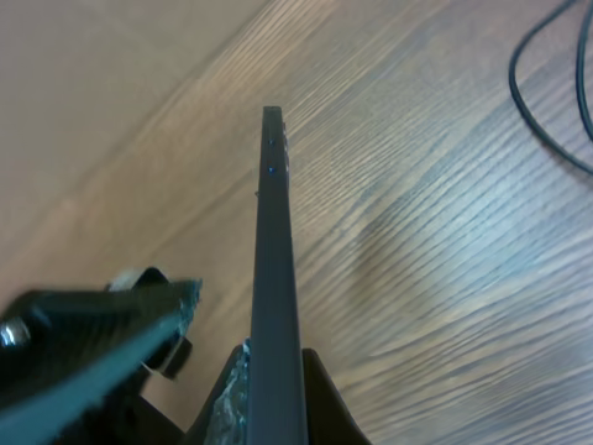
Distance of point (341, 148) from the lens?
371 mm
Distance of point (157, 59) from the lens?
449 mm
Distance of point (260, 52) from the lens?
439 mm
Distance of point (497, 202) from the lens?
305 mm
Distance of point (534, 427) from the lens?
269 mm
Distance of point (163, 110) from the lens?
490 mm
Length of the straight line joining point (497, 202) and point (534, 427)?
156 mm
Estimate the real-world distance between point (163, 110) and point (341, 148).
247 mm
